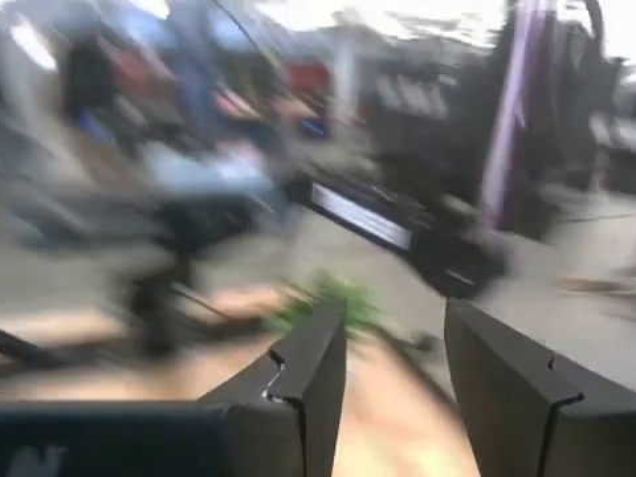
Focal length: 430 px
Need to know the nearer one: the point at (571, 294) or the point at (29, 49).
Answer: the point at (571, 294)
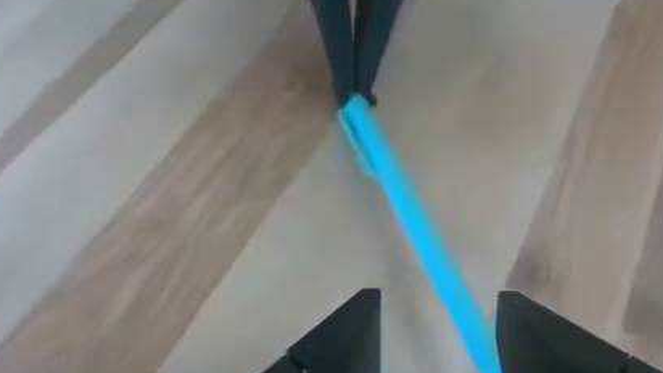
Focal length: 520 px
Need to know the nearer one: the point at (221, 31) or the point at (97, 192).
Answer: the point at (97, 192)
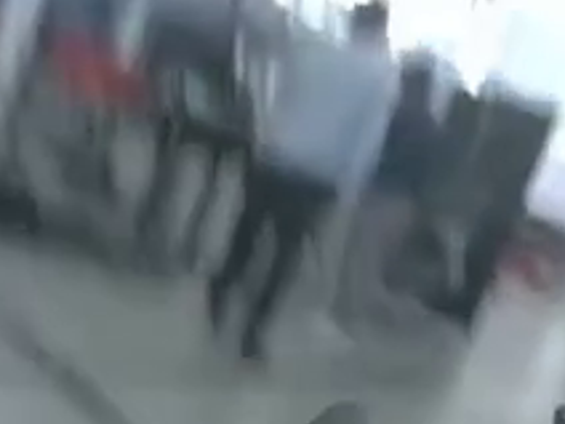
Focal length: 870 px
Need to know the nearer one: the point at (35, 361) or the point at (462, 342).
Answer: the point at (35, 361)
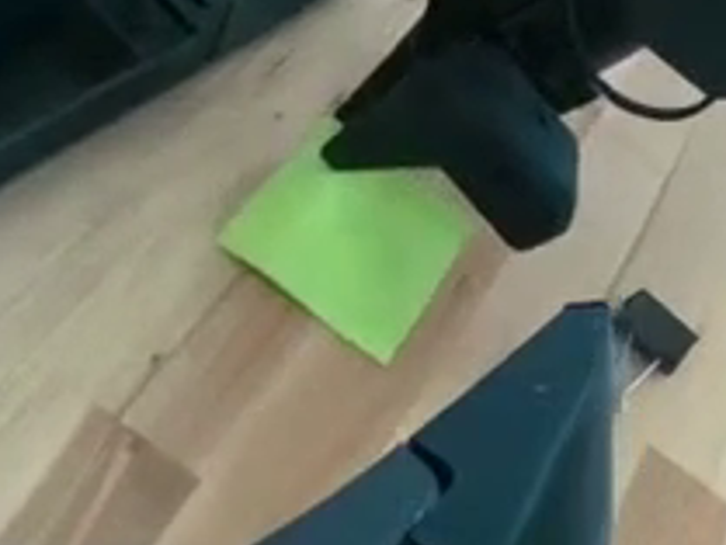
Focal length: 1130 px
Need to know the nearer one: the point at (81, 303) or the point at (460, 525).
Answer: the point at (460, 525)
